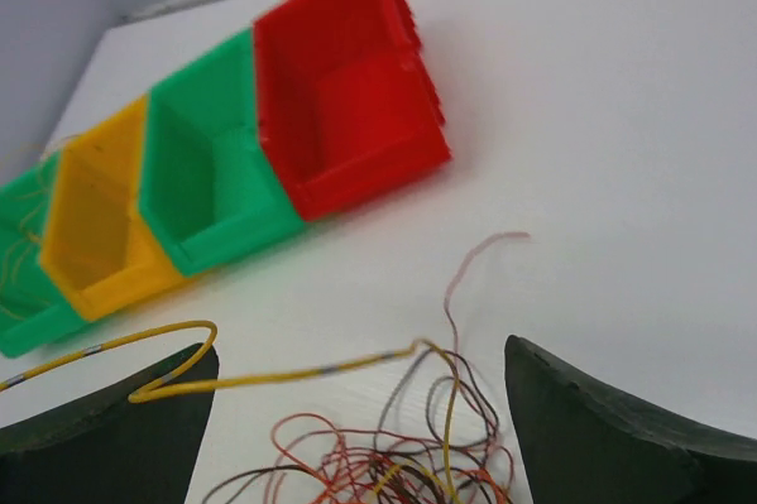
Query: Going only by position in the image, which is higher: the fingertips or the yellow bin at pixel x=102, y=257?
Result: The yellow bin at pixel x=102, y=257
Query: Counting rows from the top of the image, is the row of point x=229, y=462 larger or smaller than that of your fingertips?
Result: Larger
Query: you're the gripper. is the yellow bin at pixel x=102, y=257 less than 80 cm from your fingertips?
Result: Yes
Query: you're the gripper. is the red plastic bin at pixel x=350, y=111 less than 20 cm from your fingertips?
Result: No
